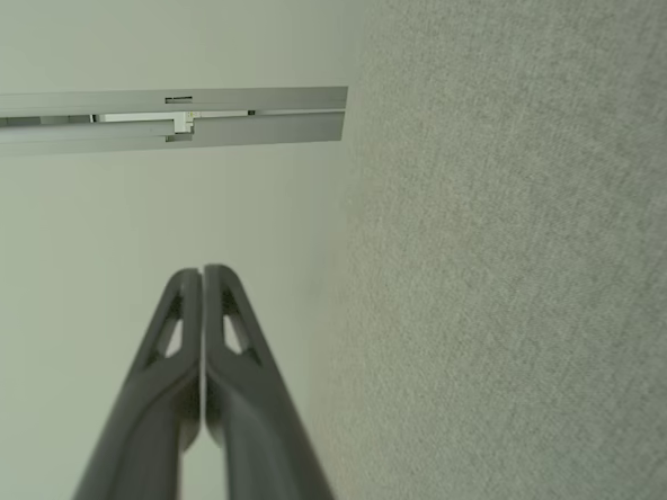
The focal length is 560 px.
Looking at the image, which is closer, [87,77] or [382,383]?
[382,383]

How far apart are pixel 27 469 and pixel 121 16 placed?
86.1 cm

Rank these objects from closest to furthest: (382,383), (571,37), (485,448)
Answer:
1. (571,37)
2. (485,448)
3. (382,383)

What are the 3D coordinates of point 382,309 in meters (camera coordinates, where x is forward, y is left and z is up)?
(0.348, -0.027, -0.035)

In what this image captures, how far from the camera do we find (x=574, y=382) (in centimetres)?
20.6

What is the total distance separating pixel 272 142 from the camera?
756 millimetres

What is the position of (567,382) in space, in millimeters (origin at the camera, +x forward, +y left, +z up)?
(209, -74, -43)

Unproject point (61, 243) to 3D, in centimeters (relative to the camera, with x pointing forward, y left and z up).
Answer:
(74.7, 39.0, 0.8)

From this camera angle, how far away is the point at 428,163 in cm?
29.0

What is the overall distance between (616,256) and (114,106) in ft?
2.063

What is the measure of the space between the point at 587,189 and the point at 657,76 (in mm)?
38

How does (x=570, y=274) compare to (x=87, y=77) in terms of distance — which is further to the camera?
(x=87, y=77)

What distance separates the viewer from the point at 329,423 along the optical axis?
0.474 m

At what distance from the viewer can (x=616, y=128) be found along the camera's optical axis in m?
0.185

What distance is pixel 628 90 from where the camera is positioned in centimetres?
18.1

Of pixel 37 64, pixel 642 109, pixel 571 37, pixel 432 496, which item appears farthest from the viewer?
pixel 37 64

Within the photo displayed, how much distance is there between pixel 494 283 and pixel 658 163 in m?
0.082

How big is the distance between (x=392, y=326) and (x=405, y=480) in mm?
84

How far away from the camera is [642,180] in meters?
0.178

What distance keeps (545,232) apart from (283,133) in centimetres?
57.7

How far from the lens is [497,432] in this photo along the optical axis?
0.801 feet

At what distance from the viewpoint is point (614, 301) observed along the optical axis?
189 millimetres

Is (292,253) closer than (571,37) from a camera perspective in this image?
No
